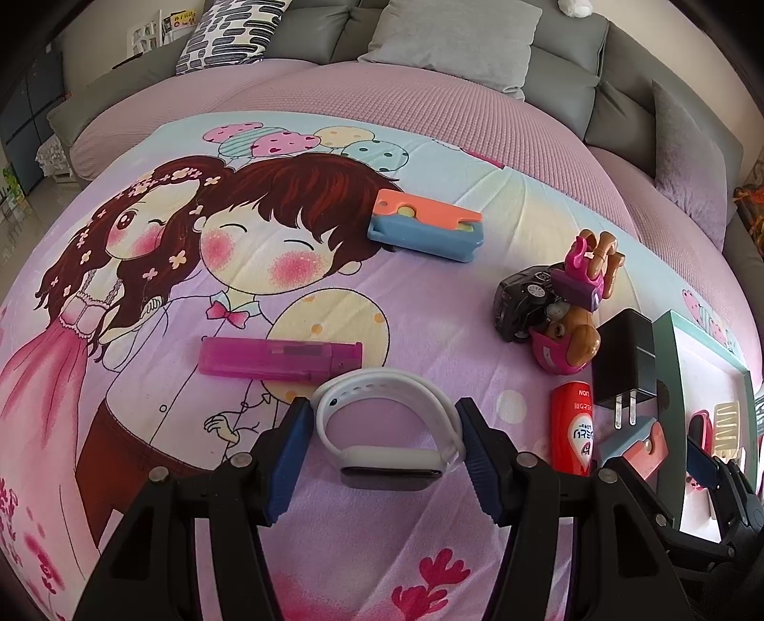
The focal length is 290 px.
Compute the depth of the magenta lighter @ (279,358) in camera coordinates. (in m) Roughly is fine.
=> around 0.13 m
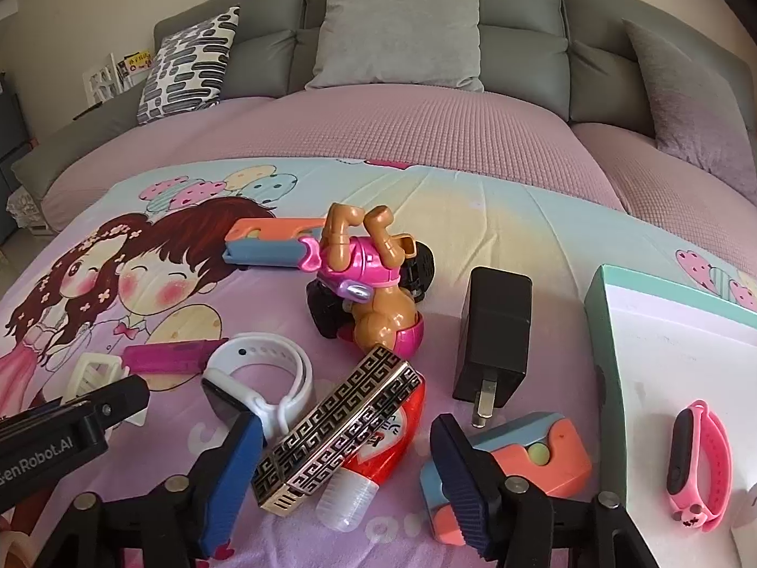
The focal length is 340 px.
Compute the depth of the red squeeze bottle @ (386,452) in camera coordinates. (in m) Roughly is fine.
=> around 0.12 m
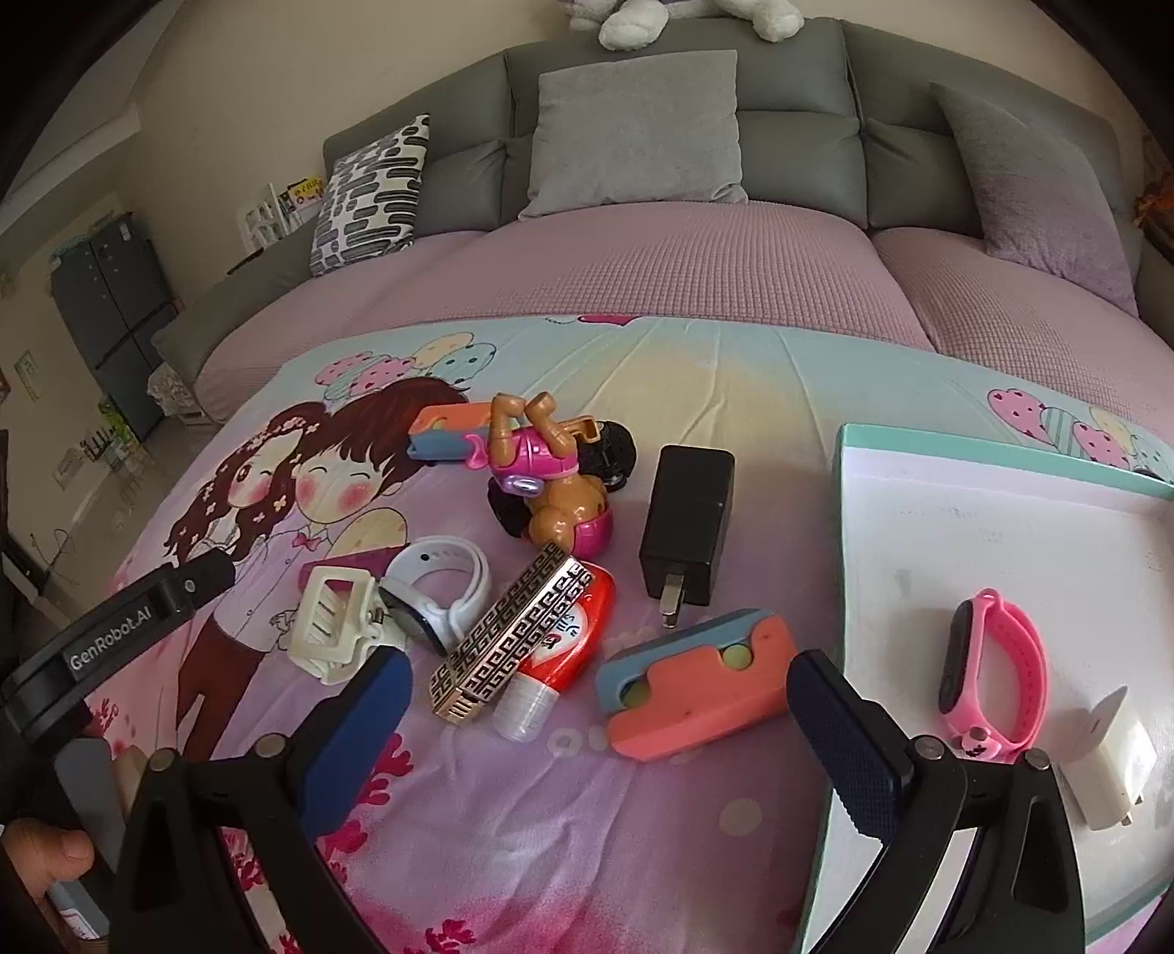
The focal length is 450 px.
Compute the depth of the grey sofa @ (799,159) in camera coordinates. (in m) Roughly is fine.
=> around 0.56 m
